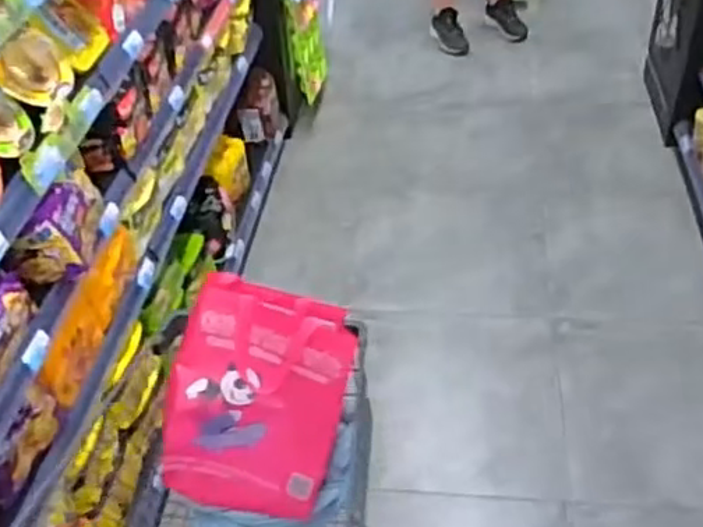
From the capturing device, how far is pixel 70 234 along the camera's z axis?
4.730 ft

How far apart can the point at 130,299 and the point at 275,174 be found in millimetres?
1191

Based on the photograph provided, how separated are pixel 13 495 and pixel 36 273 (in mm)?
371

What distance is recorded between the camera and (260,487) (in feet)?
4.245

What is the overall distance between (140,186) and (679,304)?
1.461 m

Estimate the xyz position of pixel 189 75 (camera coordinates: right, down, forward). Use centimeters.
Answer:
(-42.8, -49.4, 214.9)

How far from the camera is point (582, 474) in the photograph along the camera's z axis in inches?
76.56

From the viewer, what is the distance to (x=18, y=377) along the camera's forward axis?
133.8 centimetres

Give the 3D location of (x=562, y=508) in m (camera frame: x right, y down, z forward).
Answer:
(0.499, 0.578, 1.908)

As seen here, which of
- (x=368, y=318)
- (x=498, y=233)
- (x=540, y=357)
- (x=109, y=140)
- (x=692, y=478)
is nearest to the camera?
(x=109, y=140)

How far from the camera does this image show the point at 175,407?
1290 mm

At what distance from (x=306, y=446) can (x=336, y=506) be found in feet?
0.370

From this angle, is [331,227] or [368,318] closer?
[368,318]

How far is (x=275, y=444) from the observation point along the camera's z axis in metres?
1.273

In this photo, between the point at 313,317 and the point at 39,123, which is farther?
the point at 39,123

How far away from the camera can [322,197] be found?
289.4 cm

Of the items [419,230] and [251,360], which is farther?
[419,230]

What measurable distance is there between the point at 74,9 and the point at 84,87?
19.9 cm

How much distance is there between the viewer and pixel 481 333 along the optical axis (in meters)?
2.322

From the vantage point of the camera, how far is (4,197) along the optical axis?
129.9cm

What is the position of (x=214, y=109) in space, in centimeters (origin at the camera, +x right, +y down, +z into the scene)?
(-39.7, -44.5, 235.5)

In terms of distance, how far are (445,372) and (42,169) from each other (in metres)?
1.241

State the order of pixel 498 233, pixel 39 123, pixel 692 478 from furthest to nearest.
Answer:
1. pixel 498 233
2. pixel 692 478
3. pixel 39 123
